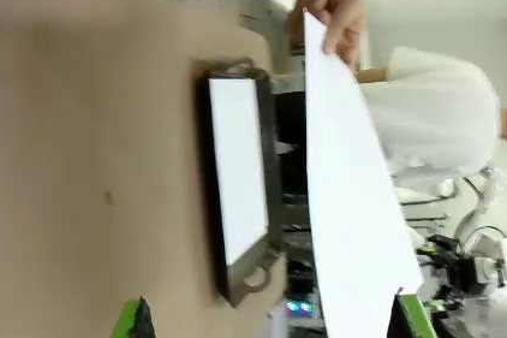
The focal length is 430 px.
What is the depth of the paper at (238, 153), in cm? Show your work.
True size ≈ 30.6 cm
Edges: (232, 79), (247, 251)
Apparent size = sqrt((247 - 232)^2 + (251 - 79)^2) = 173 px
Depth = focal length * true size / apparent size = 430 * 30.6 / 173 = 76.1 cm
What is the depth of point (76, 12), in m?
0.389
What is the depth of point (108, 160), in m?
0.441
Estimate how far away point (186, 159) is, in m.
0.599
